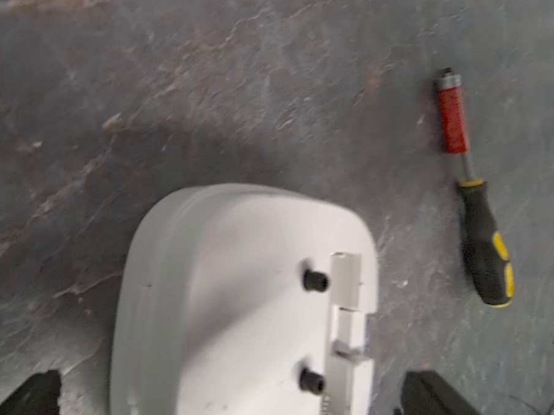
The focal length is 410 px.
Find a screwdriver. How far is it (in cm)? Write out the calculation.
Pixel: (486, 253)
Endpoints: (440, 72), (499, 307)
Apparent size = √((499 - 440)² + (307 - 72)²) = 242 px
Real size ≈ 15.6 cm
Distance from the camera = focal length × real size / apparent size = 410 × 15.6 / 242 = 26.4 cm
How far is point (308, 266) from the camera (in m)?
0.134
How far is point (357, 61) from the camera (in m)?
0.216
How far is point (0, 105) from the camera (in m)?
0.114
